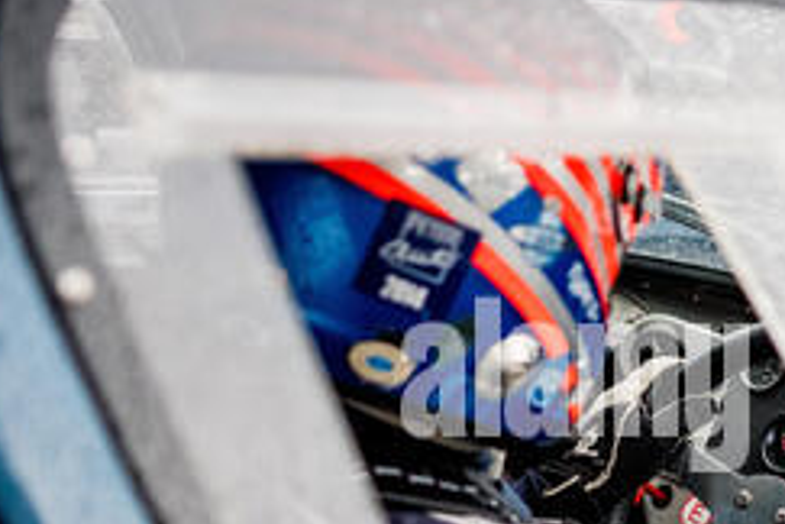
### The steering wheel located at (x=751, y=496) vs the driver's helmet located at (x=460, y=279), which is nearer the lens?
the driver's helmet

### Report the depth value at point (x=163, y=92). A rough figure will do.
approx. 38 in

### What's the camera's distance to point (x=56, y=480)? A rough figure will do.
approx. 36 in

